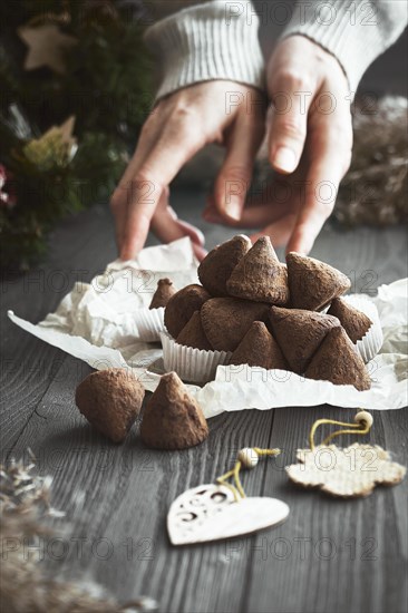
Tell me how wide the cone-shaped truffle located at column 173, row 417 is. approx. 3.2 centimeters
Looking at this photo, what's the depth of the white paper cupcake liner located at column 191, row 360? approx. 64.2 centimeters
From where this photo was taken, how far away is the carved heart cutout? approx. 52.2 centimeters
